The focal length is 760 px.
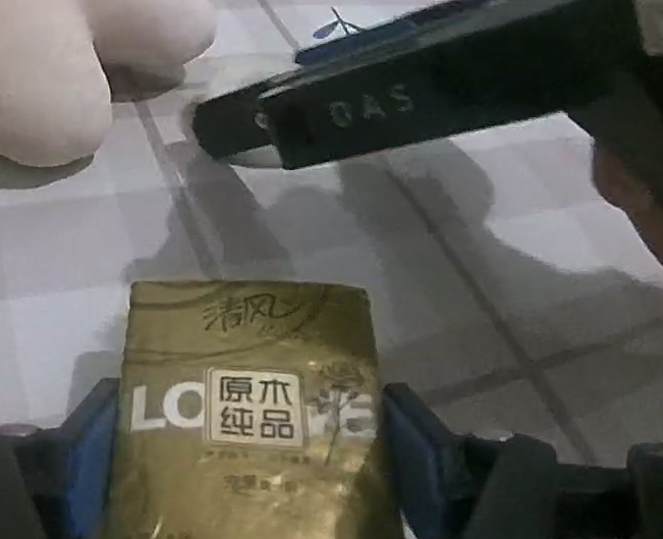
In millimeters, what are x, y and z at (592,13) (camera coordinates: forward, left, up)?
(139, -52, 49)

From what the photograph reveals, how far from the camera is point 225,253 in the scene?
0.706 feet

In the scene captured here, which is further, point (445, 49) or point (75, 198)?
point (75, 198)

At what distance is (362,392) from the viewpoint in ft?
0.426

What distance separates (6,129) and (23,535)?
16.4cm

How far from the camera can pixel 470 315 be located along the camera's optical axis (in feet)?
0.719

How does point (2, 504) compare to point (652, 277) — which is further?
point (652, 277)

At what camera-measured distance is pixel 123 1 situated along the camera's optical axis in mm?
230

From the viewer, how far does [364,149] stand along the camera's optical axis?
17.8 centimetres

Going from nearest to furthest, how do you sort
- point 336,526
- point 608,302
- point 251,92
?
point 336,526 < point 251,92 < point 608,302

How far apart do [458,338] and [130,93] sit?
0.140 metres

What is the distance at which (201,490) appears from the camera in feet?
0.378

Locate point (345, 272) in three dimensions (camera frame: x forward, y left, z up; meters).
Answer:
(0.220, -0.004, -0.001)

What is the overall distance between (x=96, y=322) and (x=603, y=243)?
0.169 meters

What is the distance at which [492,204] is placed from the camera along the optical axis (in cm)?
25.6

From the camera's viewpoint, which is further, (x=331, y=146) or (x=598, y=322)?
(x=598, y=322)

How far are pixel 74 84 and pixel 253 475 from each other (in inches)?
5.65

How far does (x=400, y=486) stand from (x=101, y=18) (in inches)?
7.01

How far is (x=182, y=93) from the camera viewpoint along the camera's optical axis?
261mm

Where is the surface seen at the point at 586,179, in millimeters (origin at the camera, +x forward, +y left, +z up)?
(279, -98, 33)

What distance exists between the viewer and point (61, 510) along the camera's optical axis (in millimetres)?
94

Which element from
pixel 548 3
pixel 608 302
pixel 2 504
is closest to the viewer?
pixel 2 504
